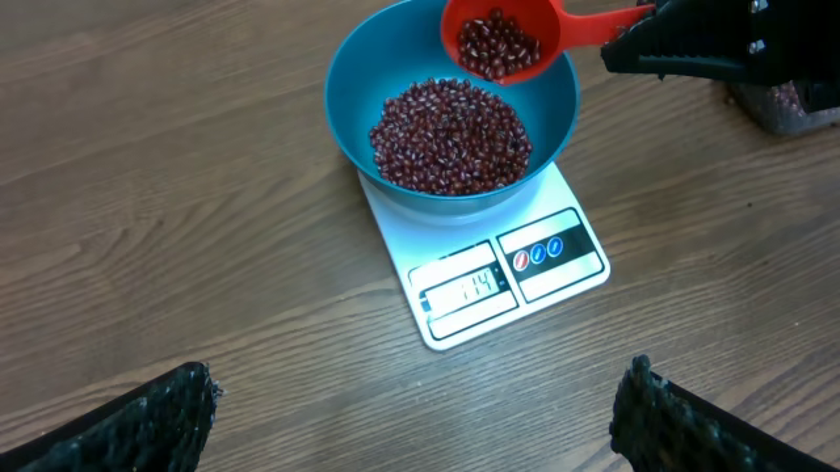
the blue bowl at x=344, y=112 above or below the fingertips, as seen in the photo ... Above
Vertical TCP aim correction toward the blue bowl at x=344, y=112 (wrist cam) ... Up
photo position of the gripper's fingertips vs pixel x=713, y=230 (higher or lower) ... Lower
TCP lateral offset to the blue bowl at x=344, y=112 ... 5.5 cm to the left
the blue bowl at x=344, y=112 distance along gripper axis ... 24.0 cm
